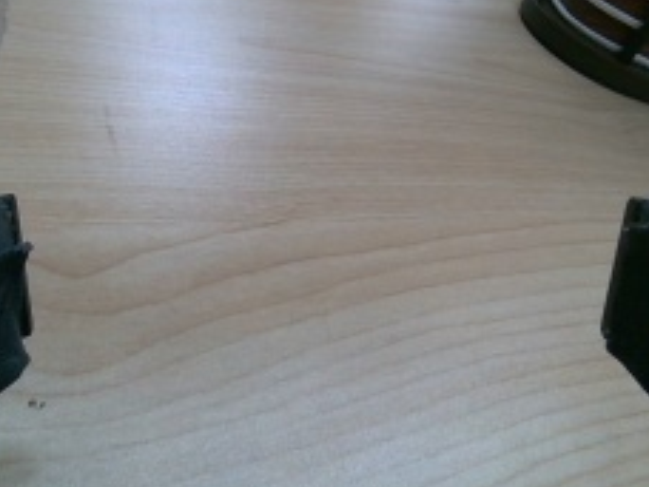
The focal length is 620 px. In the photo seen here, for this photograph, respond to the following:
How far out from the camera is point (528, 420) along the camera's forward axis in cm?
16.0

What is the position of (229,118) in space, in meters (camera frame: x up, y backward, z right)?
(0.041, -0.199, -0.031)

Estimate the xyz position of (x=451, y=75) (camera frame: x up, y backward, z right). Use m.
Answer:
(0.073, -0.272, 0.054)

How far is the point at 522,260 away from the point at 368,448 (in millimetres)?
91

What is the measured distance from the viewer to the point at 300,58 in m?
0.240

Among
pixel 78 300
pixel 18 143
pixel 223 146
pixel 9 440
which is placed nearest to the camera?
pixel 9 440

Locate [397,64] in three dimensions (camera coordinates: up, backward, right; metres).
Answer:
(0.076, -0.262, 0.030)

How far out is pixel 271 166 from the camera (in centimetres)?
19.0

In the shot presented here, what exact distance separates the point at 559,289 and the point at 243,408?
0.111m

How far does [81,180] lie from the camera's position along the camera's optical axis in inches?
6.27

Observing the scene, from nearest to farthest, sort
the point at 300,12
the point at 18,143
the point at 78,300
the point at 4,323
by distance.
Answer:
the point at 4,323, the point at 78,300, the point at 18,143, the point at 300,12

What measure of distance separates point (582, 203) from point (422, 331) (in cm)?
10.5

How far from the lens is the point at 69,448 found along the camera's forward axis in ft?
0.376

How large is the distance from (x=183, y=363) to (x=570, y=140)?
199 mm

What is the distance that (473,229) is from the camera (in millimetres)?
204

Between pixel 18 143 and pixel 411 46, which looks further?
pixel 411 46

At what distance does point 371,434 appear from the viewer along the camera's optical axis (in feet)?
0.462

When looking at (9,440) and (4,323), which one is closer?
(4,323)

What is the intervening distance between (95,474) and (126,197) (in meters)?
0.074

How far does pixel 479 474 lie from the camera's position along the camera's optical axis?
14.4 cm

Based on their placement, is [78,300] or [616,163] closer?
[78,300]

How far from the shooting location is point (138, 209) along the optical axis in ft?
0.524

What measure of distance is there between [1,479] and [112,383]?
2.7cm
